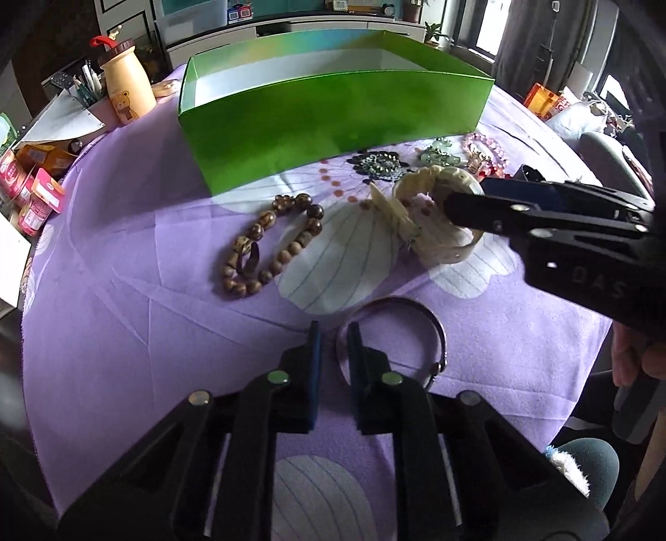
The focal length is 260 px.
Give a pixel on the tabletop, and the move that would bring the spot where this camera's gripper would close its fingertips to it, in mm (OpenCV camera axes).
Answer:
(124, 291), offset (-144, -16, 2)

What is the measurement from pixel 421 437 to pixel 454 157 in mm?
225

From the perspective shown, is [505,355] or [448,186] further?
[448,186]

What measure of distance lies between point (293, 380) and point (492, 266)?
0.15 meters

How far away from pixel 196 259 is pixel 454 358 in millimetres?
164

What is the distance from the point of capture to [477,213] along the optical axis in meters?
0.11

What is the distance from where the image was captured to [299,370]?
0.279 ft

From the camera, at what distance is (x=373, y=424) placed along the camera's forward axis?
0.216ft

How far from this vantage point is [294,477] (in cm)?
9.1

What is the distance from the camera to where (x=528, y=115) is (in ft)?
0.99

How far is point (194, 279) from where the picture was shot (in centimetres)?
14.0

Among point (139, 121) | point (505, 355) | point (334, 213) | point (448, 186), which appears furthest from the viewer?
point (139, 121)

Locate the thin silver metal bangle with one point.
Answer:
(433, 328)

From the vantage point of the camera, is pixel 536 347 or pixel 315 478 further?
pixel 536 347

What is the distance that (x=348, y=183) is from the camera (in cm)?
17.9

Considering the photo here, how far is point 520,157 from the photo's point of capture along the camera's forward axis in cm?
22.2

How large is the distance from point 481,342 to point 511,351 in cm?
2.4

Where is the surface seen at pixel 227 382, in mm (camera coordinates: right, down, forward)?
(-54, 61, 114)

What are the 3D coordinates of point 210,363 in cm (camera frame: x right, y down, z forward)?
(-6.5, 5.3, 11.8)
